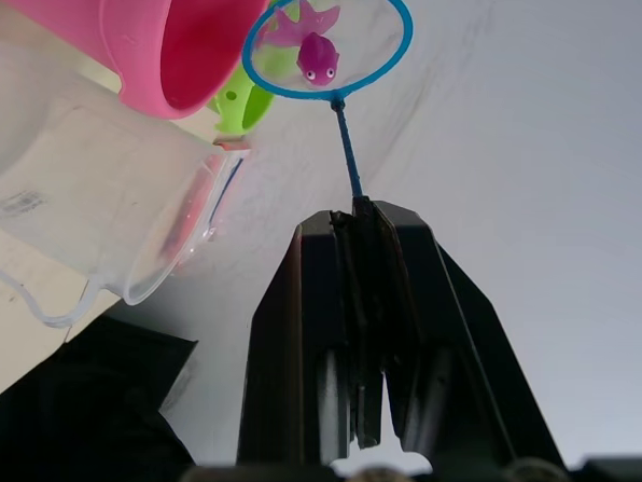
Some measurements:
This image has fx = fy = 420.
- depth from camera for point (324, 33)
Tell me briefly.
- 175 mm, roughly.
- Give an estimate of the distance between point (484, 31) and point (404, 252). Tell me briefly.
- ~669 mm
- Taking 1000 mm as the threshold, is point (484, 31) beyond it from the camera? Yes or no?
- no
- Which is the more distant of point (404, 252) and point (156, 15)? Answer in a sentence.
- Point (156, 15) is the more distant one.
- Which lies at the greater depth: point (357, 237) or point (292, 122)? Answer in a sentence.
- I think point (292, 122).
